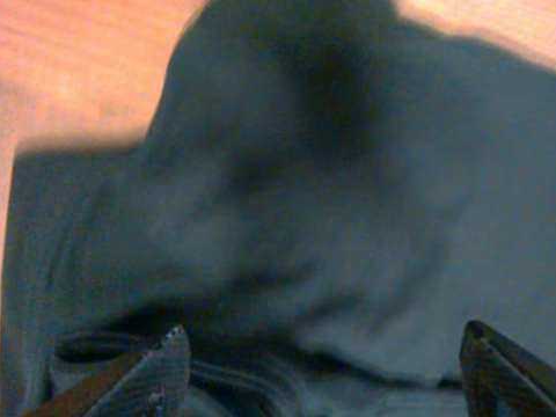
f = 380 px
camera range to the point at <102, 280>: 221 mm
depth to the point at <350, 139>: 242 mm
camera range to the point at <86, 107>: 234 mm
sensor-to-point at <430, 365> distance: 227 mm
